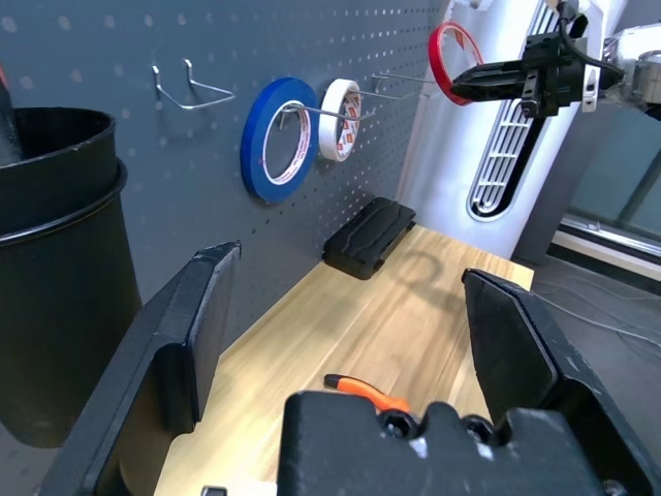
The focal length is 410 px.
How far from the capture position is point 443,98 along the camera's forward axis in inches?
34.76

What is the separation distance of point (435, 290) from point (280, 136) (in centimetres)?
34.8

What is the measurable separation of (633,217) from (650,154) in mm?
303

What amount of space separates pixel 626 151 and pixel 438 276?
5.419ft

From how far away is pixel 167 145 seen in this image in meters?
0.273

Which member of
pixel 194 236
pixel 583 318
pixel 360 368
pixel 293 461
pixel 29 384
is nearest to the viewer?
pixel 293 461

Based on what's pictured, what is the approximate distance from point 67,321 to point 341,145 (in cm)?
39.5

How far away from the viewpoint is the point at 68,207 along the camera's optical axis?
11.9cm

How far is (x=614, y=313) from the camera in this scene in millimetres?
1585

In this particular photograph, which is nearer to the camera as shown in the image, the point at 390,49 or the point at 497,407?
the point at 497,407

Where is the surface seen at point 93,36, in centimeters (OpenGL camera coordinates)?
(-12.1, 11.0, -21.0)

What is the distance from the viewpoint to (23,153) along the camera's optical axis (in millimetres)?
153

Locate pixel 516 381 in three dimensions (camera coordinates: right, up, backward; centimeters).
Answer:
(4.4, -3.1, -9.5)

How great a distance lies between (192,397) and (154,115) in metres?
0.220

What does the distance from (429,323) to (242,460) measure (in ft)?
0.947

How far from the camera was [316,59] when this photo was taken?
0.399m

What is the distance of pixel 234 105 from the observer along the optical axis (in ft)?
1.042

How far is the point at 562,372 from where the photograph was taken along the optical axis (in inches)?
3.23

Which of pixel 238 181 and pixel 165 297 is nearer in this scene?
pixel 165 297

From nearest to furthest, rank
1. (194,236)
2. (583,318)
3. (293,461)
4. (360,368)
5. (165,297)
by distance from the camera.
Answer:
(293,461), (165,297), (194,236), (360,368), (583,318)

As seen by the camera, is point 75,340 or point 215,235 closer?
point 75,340

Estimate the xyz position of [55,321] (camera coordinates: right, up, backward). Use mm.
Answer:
(-85, -23, -128)

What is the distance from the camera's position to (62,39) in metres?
0.199
